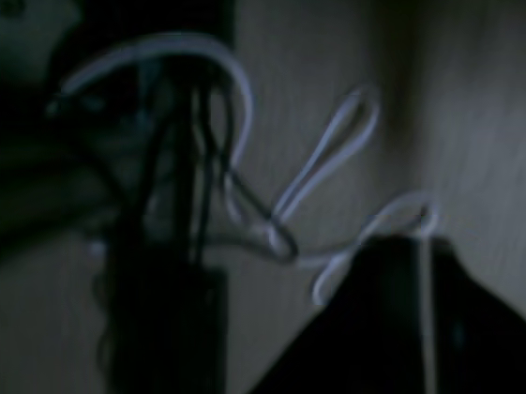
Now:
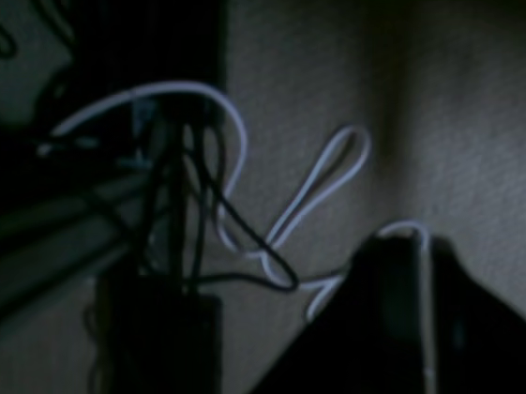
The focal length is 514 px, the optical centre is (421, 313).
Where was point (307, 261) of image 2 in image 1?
[313, 233]
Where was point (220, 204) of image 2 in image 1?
[227, 173]
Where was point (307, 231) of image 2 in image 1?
[314, 202]
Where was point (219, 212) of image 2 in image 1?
[226, 182]
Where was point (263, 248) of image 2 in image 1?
[269, 219]
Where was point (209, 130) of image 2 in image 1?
[216, 94]
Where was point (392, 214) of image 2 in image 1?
[402, 186]
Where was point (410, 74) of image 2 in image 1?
[423, 41]
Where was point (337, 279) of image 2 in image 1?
[343, 256]
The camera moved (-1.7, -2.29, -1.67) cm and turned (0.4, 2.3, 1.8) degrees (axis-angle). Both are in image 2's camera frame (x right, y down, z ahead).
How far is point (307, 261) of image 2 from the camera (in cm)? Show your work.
Match in image 1: (313, 233)
Lens distortion: small
Corrected for the turn = (313, 233) rotated by (-0.4, -2.3, -1.8) degrees = (289, 240)
Parallax in y = 240 - 261 = -21 px
Pixels from centre = 240 - 313 = -73 px
Depth = (focal length × move down - pixels from centre × move ahead) / parallax = (514 × (-2.29) - (-73) × (-1.67)) / (-21) = (-1177.06 - 121.91) / (-21) = -1298.97 / (-21) = 61.9 cm
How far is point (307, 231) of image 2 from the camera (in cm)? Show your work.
Match in image 1: (314, 202)
Lens distortion: small
Corrected for the turn = (314, 202) rotated by (-0.4, -2.3, -1.8) degrees = (289, 208)
Parallax in y = 208 - 231 = -23 px
Pixels from centre = 208 - 313 = -105 px
Depth = (focal length × move down - pixels from centre × move ahead) / parallax = (514 × (-2.29) - (-105) × (-1.67)) / (-23) = (-1177.06 - 175.35) / (-23) = -1352.41 / (-23) = 58.8 cm
